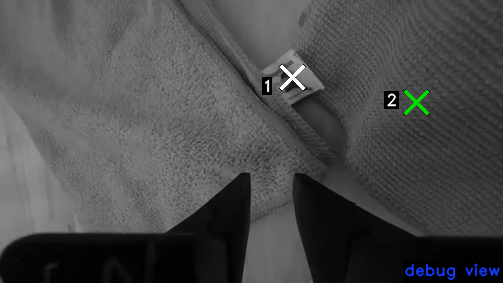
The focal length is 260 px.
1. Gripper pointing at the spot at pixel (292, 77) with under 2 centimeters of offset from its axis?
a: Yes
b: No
b
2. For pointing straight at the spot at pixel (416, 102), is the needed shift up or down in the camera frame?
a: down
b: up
b
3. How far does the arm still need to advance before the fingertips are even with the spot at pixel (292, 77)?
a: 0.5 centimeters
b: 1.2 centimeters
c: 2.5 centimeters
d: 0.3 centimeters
c
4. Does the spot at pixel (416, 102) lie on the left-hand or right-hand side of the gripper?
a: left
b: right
b
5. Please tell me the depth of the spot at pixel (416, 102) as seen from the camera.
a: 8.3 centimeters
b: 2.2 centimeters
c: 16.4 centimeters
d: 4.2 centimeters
a
